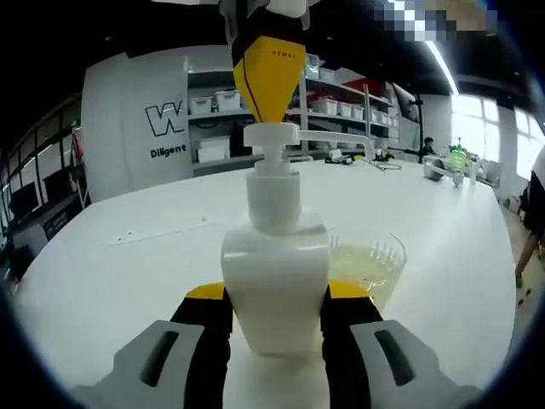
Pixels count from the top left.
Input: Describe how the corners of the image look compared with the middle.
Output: Darker, with a fisheye vignette
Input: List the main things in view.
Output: A white pump bottle, a clear cup, a white table, gripper fingers, a yellow-tipped tool, and shelves holding white bins.
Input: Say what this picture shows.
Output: A gripper is positioned around a white pump bottle on a white table, with a clear cup behind it and storage shelves in the background.
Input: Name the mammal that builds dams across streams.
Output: The beaver
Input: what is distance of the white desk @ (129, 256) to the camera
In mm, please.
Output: 259 mm.
